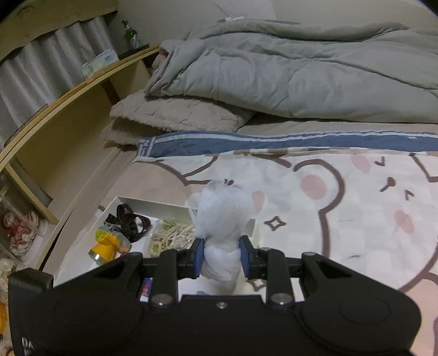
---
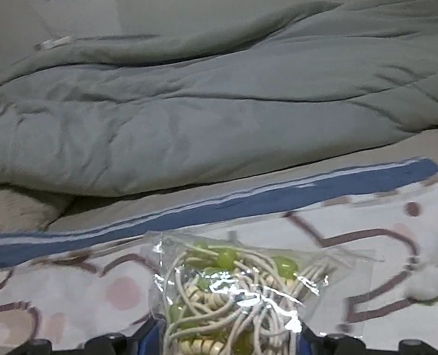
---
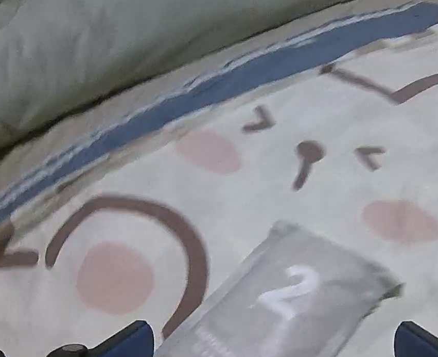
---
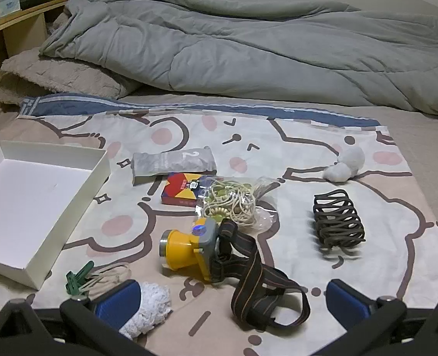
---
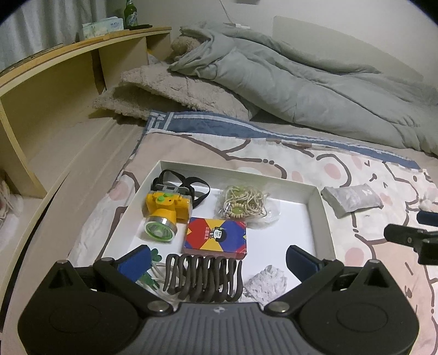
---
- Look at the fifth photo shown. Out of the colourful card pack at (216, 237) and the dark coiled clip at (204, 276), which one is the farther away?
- The colourful card pack
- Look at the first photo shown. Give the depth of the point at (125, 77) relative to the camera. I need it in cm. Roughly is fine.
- 79 cm
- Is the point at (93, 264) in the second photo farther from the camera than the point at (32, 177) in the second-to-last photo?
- No
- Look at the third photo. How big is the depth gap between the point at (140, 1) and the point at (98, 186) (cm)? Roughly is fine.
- 16 cm
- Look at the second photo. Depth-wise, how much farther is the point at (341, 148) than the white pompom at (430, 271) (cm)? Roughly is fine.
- 31 cm
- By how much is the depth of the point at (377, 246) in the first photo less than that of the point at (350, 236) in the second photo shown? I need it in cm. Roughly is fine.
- 18 cm
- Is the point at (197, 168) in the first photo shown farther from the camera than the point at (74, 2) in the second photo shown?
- No
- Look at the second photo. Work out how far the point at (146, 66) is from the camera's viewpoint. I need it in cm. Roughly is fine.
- 83 cm
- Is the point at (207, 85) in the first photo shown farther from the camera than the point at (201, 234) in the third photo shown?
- Yes
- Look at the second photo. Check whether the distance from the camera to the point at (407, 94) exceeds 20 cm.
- Yes
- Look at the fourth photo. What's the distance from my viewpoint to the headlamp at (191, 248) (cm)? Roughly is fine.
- 33 cm
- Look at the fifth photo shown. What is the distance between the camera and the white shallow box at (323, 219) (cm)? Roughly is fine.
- 32 cm
